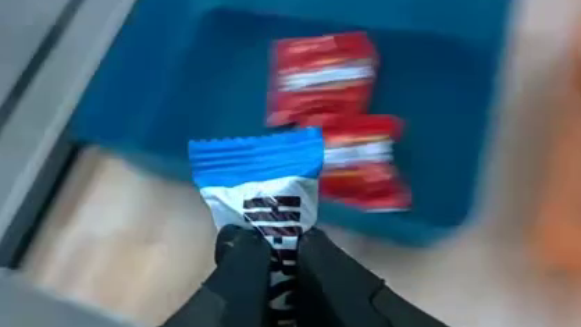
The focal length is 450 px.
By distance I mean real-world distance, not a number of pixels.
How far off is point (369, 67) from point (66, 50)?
5.138 feet

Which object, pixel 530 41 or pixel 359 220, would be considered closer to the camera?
pixel 359 220

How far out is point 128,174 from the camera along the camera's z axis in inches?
13.54

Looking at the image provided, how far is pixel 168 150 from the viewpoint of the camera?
0.342 metres

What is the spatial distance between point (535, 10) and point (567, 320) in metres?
0.221

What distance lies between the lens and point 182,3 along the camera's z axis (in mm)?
376

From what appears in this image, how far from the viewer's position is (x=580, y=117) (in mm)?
314

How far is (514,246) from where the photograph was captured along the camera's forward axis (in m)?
0.285

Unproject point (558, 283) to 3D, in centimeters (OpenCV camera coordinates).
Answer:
(15.1, 6.8, 27.4)

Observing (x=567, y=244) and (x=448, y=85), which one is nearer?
(x=567, y=244)

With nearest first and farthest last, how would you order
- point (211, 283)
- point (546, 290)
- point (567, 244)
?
point (211, 283) < point (567, 244) < point (546, 290)

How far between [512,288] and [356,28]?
21.7 centimetres

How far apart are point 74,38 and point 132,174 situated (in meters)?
1.506

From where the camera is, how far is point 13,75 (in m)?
1.560

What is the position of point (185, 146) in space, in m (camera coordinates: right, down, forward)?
(-0.082, -0.013, 0.343)

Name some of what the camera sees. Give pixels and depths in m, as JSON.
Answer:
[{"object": "blue-and-white candy", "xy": [262, 185], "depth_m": 0.100}]

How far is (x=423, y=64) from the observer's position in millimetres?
347

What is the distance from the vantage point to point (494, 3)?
1.038 feet
